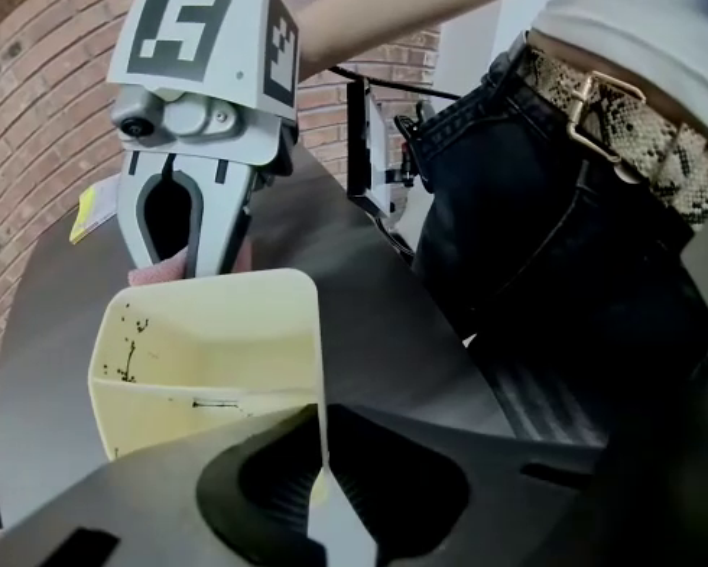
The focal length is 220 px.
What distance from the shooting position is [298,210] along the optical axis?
0.278 m

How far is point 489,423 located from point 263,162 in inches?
10.11

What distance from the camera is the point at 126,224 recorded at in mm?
91

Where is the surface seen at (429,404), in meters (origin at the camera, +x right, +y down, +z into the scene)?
(0.067, 0.100, 0.168)

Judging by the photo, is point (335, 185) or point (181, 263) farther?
point (335, 185)

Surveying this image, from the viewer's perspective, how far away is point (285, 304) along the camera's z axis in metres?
0.121

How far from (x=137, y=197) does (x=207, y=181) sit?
49mm

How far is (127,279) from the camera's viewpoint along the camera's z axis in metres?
0.198

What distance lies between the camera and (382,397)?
167 millimetres

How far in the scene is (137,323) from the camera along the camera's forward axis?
0.100m

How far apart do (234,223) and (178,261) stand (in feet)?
0.140

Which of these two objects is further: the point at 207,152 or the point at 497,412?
the point at 497,412

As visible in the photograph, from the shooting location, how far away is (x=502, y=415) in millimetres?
165

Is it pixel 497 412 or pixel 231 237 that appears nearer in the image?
pixel 231 237

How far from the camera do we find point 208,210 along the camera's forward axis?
102 millimetres

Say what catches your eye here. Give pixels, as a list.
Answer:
- yellow box [204, 365]

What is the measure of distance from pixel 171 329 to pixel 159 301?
0.074 feet

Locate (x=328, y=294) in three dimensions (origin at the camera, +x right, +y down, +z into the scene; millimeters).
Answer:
(-25, 11, 213)
